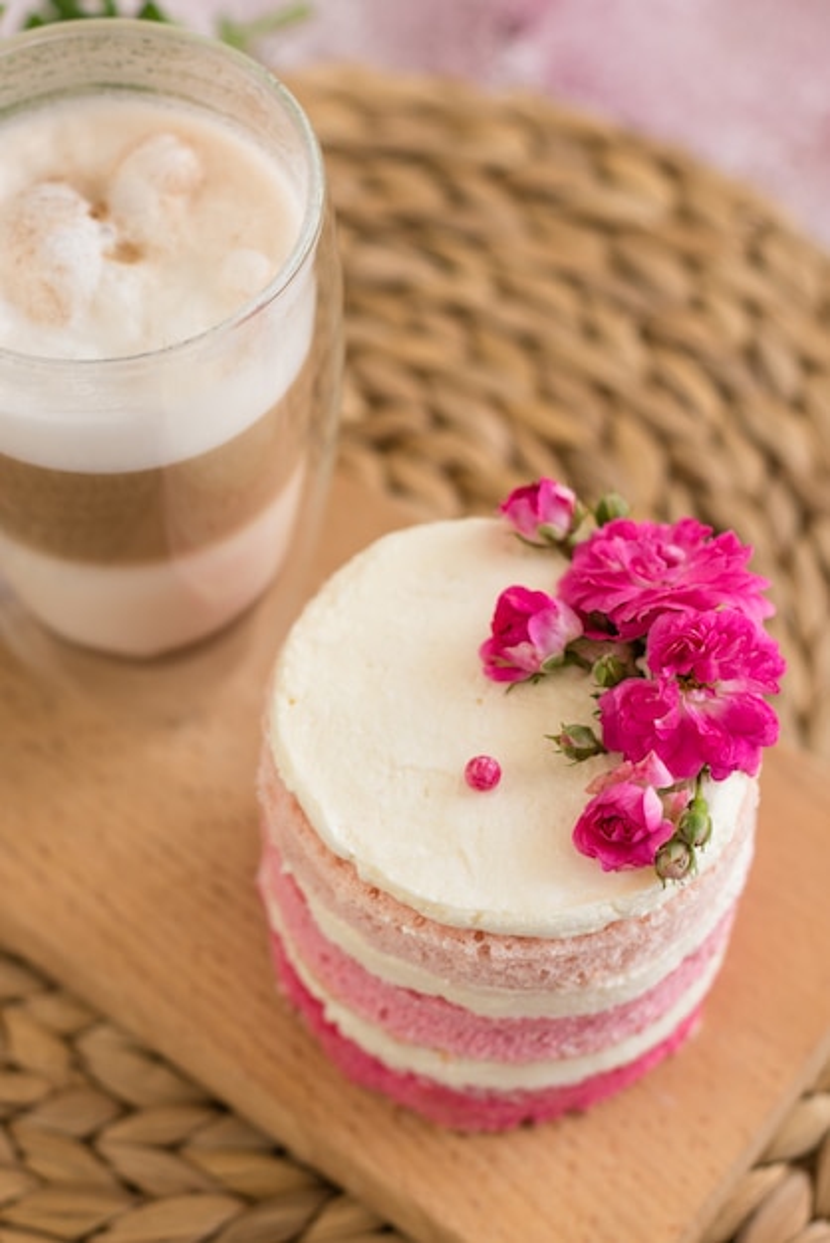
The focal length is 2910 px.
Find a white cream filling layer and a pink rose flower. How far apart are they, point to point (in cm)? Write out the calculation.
White cream filling layer: at (529, 997), depth ≈ 56.0 cm
Pink rose flower: at (658, 576), depth ≈ 55.8 cm
Gap across the image ≈ 8.5 cm
Depth gap = 56.0 - 55.8 = 0.2 cm
Straight-line distance = sqrt(gap across the image^2 + depth gap^2) = sqrt(8.5^2 + 0.2^2) = 8.5 cm
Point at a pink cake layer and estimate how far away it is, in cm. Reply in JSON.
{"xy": [479, 944], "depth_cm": 54.5}
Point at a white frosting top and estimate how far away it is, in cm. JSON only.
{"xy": [423, 733], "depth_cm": 56.4}
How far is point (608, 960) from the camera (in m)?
0.556
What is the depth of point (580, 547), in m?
0.583
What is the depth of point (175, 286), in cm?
59.5
